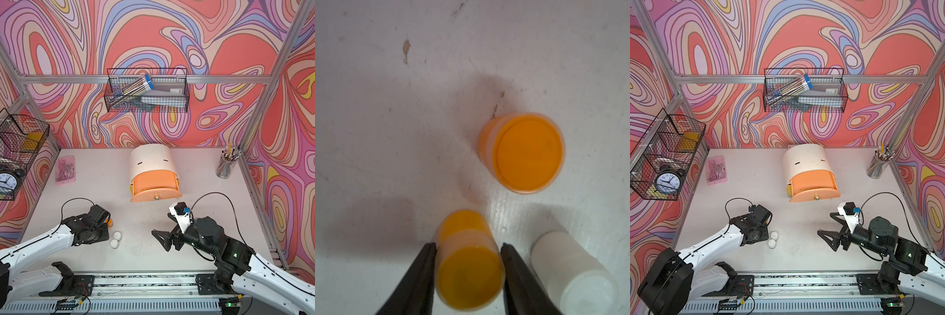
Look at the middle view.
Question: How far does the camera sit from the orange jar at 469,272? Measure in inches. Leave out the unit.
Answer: 3.1

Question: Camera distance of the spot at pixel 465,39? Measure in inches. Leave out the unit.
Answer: 3.7

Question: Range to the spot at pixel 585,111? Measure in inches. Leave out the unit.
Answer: 4.3

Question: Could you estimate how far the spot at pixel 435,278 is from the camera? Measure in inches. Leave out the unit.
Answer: 3.2

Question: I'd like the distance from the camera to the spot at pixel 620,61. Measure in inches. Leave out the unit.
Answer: 4.2

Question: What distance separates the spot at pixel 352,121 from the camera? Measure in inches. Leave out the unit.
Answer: 3.6

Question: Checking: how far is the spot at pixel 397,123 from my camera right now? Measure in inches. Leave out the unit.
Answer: 3.8

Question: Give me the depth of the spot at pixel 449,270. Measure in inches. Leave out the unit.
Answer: 3.1

